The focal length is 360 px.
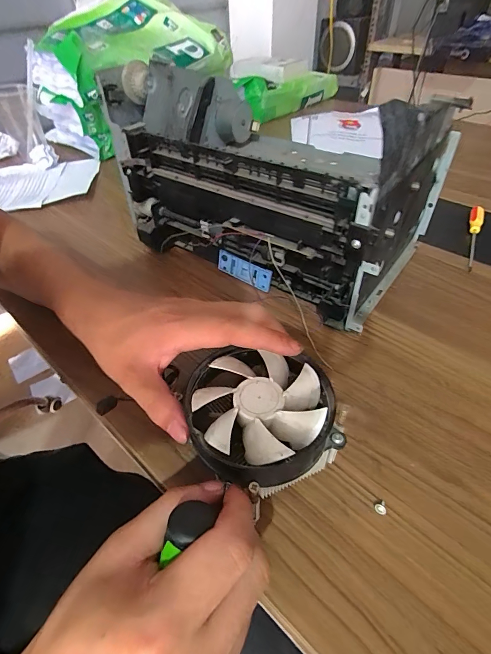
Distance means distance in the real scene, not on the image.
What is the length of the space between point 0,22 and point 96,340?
53.27 inches

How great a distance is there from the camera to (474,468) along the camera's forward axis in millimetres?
256

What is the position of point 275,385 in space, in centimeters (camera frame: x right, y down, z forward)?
(2.0, 3.8, 23.2)

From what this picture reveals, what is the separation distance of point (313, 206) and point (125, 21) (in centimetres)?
69.0

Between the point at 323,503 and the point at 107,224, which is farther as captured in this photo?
the point at 107,224

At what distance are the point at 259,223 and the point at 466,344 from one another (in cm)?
22.5

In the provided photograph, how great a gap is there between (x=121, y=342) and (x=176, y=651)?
0.17 meters

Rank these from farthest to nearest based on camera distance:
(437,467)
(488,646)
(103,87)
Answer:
(103,87) > (437,467) > (488,646)

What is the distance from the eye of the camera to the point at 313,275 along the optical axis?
13.69 inches

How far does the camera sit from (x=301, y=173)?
0.932 ft

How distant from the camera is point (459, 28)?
4.582ft

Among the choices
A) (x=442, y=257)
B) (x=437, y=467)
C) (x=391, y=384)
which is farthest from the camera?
(x=442, y=257)

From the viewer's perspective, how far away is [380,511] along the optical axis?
0.23m

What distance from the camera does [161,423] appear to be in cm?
22.7

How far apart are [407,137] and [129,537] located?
306 mm

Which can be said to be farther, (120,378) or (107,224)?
(107,224)

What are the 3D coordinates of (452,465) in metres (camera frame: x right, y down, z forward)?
(0.149, 0.100, 0.258)

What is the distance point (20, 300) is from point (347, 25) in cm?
199.0

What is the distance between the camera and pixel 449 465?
0.26m

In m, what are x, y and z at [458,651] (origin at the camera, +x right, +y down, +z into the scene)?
(0.112, 0.171, 0.189)

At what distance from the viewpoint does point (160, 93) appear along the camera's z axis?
0.39 meters

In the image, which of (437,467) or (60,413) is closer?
(437,467)

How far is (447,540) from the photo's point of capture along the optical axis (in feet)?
0.74
